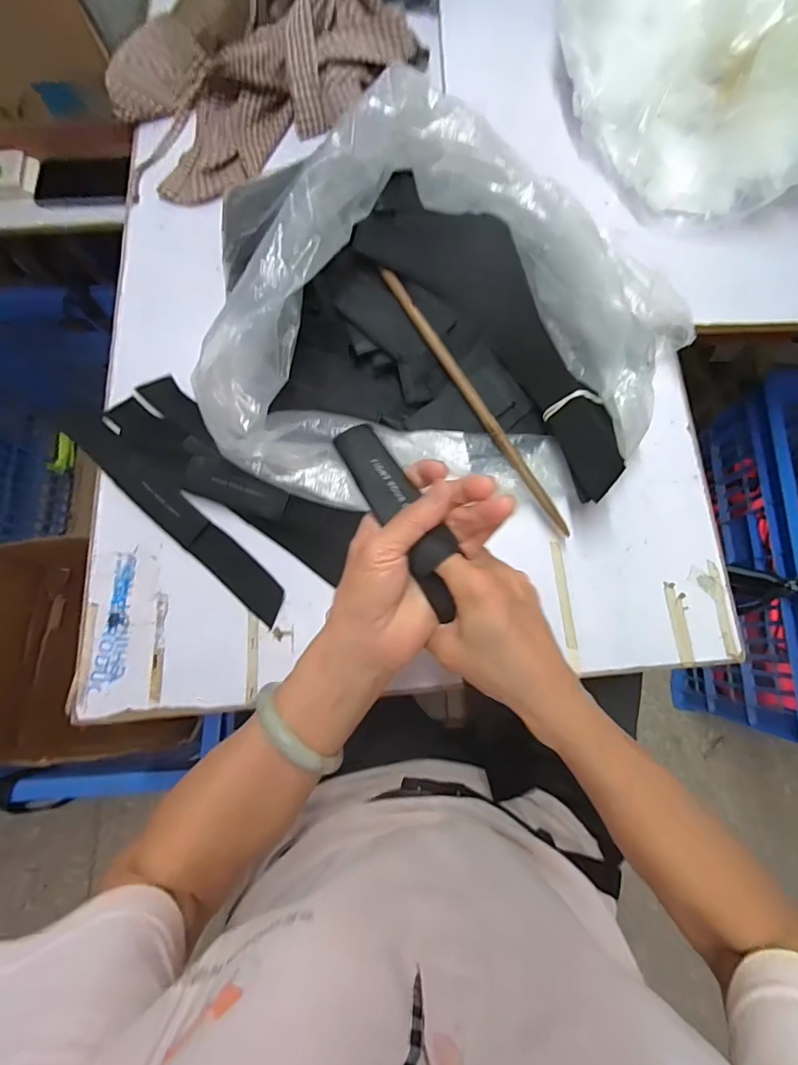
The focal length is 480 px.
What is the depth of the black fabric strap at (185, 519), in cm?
47.1
